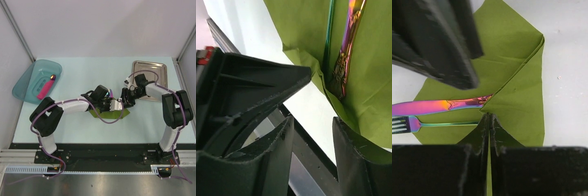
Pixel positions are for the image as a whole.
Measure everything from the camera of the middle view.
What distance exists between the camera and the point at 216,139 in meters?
0.15

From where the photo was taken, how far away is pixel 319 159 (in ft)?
1.22

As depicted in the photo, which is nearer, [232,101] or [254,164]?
[254,164]

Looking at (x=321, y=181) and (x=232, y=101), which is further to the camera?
(x=321, y=181)

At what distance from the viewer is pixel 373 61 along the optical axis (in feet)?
0.49

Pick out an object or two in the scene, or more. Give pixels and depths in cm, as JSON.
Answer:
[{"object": "knife handle", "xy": [349, 41], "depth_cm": 16.1}, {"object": "napkin", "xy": [387, 92], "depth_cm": 15.0}]

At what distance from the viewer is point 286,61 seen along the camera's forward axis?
0.986 feet

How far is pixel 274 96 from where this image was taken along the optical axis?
16.9cm

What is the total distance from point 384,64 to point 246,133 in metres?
0.14

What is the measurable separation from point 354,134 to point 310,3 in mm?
149

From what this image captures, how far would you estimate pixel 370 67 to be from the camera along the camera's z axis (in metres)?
0.15

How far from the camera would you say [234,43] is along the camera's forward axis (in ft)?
1.78

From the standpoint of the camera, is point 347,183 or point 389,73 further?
point 389,73

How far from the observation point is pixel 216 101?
0.17m

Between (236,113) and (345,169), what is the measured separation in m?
0.11

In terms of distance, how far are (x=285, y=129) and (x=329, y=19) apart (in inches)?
4.61

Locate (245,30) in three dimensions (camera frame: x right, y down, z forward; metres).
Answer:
(-0.104, -0.147, 0.409)

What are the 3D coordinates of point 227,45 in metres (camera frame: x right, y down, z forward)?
(-0.217, -0.174, 0.631)
